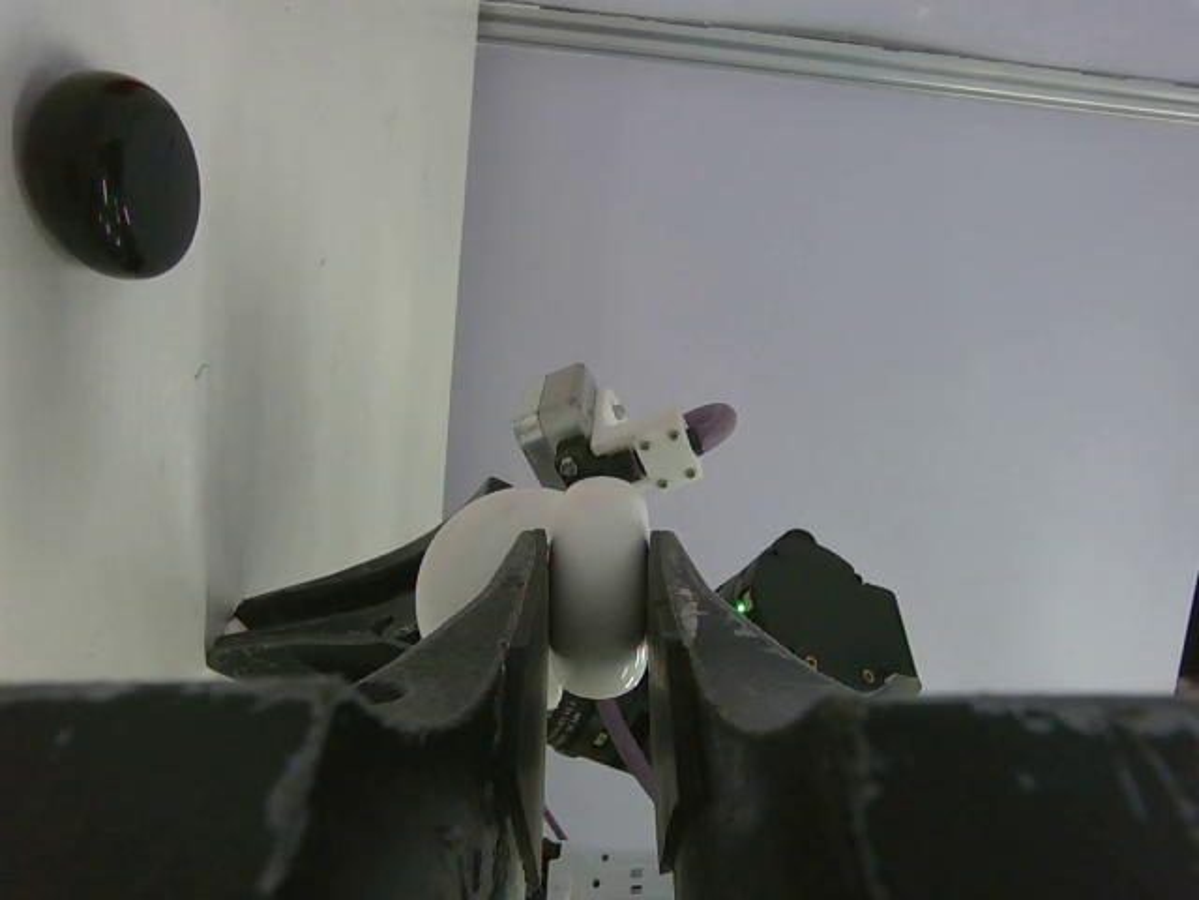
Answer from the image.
the glossy black round disc - width = 0.043m.
camera proximity the glossy black round disc vs the white rounded plastic charging case = The white rounded plastic charging case.
